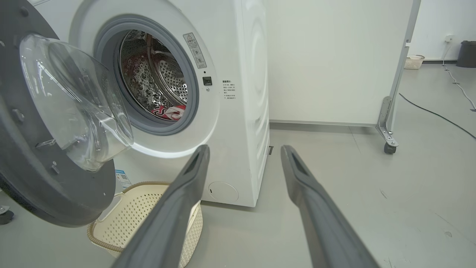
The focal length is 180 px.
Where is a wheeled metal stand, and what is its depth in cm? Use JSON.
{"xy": [391, 145], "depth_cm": 80.7}
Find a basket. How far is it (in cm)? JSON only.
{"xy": [111, 231], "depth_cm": 53.7}
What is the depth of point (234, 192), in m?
0.61
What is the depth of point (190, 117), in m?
0.52
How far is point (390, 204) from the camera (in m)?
0.61
